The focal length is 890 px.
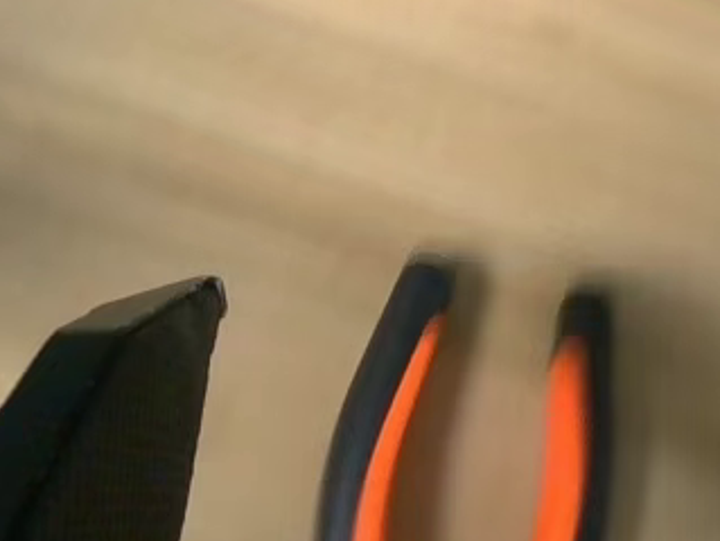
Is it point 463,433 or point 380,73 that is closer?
point 463,433

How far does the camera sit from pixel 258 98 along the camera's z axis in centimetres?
21.6

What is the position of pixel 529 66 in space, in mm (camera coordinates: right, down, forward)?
(43, -52, 221)

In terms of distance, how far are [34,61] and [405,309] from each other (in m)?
0.110

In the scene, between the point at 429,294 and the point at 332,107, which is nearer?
the point at 429,294

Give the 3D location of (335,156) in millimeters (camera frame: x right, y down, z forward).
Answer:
(-5, -27, 211)

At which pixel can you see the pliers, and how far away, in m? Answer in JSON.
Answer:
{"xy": [560, 503], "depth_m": 0.167}

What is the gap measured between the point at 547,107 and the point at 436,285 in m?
0.060

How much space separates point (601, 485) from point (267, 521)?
0.066 m

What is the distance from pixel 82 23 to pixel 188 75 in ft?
0.099

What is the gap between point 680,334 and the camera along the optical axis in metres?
0.195

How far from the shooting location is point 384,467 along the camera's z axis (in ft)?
0.560

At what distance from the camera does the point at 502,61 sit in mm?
221

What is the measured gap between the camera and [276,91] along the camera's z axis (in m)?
0.217

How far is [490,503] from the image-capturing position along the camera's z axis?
182mm

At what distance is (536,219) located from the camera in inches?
8.10

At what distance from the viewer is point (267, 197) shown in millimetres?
207
